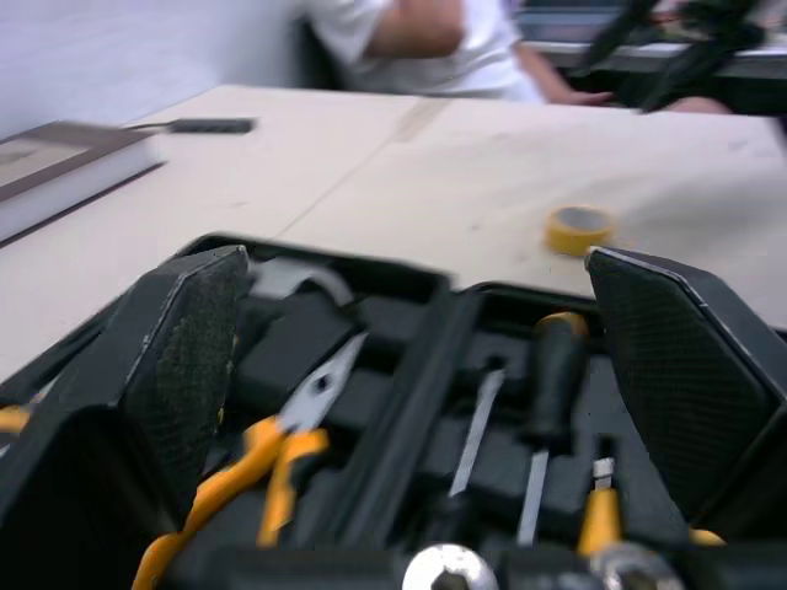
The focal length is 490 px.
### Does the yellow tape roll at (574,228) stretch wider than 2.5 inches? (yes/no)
No.

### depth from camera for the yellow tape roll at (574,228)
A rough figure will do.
14 inches.

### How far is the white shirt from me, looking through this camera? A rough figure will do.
35 inches.

